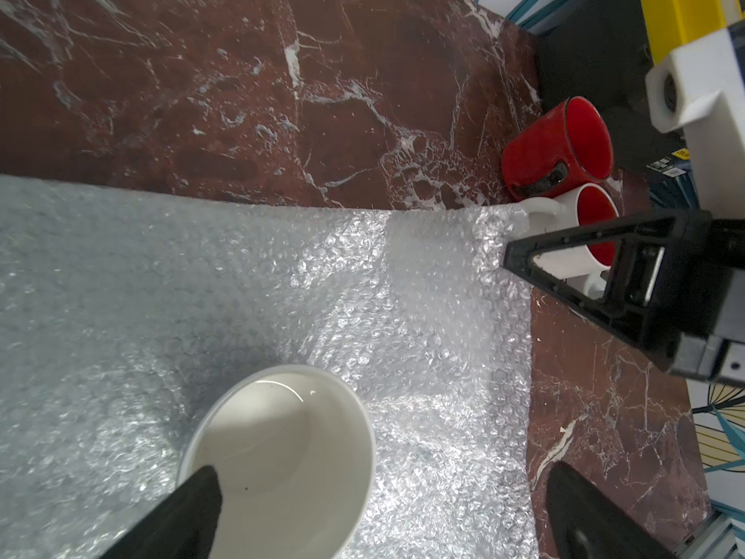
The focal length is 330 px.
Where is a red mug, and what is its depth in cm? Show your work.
Location: (558, 156)
Opposite edges: (542, 116), (568, 190)
Size in the image = √((568 - 542)² + (190 - 116)²) = 78 px
Physical size ≈ 7.9 cm
Distance from the camera = focal length · physical size / size in the image = 330 · 7.9 / 78 = 33.4 cm
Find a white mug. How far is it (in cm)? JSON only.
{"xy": [283, 436], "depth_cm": 22.2}
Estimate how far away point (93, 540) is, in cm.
16.9
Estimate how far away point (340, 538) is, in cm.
15.5
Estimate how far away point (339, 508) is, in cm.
17.2
